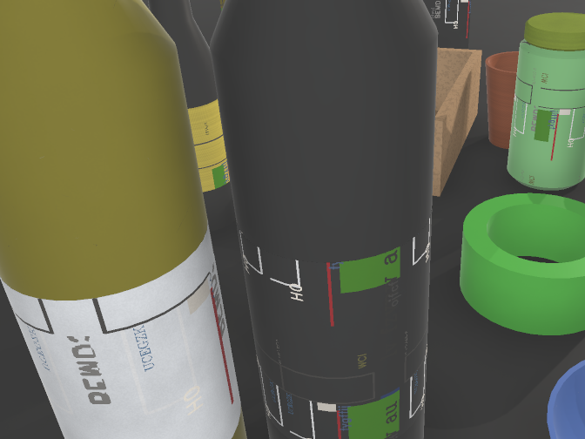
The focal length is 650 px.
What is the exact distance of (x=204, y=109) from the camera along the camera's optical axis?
20.44 inches

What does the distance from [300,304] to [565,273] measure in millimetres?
217

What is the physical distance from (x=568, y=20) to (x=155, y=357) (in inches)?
17.87

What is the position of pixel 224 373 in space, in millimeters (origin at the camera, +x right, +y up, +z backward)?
(-33, -74, -312)

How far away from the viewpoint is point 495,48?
0.94 meters

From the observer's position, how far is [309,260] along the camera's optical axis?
257 millimetres

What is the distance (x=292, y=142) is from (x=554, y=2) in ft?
3.53

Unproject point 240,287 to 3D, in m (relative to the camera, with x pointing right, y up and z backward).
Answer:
(-0.040, -0.052, -0.502)

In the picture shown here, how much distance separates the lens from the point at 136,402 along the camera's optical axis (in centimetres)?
27.9

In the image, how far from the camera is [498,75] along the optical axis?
623 mm

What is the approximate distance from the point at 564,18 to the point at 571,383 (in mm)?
332

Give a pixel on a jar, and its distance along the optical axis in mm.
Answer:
(556, 99), 534 mm

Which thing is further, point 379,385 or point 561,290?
point 561,290

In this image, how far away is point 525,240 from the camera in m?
0.50

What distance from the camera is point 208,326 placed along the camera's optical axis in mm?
290

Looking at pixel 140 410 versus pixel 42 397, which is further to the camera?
pixel 42 397

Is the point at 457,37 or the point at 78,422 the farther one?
the point at 457,37

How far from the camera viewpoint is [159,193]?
244 mm
